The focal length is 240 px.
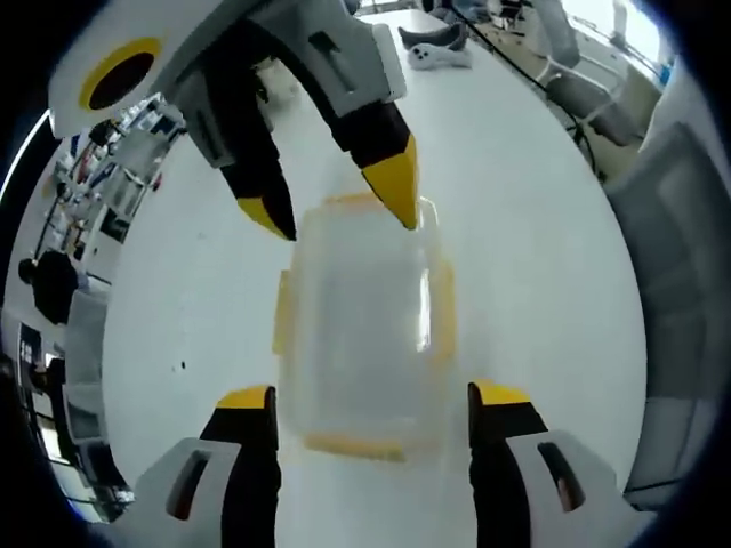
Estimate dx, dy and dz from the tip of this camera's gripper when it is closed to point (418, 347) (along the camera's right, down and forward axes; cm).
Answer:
(4.2, 1.0, 7.1)

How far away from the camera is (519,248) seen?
202 mm

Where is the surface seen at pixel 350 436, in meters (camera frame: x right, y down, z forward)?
(-0.019, 0.142, 0.179)

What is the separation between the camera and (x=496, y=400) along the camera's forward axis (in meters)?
0.081

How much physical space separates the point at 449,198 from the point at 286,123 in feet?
1.162

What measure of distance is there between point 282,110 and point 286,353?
0.493 meters

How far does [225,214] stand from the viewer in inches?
12.77

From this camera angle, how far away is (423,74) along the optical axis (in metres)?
0.351

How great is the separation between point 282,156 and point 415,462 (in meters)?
0.430

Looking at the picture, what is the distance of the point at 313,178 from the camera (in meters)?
0.296

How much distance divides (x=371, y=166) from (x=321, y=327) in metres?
0.168

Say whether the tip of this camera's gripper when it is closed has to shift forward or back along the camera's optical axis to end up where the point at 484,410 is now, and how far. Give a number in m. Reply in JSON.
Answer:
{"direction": "back", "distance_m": 0.049}

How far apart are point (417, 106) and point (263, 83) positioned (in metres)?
0.326

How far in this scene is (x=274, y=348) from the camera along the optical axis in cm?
22.5

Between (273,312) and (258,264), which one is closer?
(273,312)

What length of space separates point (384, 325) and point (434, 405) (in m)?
0.083

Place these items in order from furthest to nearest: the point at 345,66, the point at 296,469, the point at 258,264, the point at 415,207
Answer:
the point at 258,264 → the point at 296,469 → the point at 415,207 → the point at 345,66

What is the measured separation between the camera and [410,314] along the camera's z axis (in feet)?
0.678

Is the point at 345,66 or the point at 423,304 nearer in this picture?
the point at 345,66

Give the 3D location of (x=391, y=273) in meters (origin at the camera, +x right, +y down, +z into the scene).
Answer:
(0.018, -0.002, 0.224)

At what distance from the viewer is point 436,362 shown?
7.37 inches

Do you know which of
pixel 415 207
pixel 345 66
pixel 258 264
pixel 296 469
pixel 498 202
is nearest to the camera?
pixel 345 66

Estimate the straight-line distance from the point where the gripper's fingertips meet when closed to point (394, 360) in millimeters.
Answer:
78

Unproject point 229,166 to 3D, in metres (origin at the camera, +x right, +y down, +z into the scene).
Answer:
(-0.077, -0.059, 0.105)

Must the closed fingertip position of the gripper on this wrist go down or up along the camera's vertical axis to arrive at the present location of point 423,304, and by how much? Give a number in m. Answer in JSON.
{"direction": "up", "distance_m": 0.025}

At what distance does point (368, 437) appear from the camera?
0.176m

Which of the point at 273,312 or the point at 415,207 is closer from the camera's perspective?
the point at 415,207
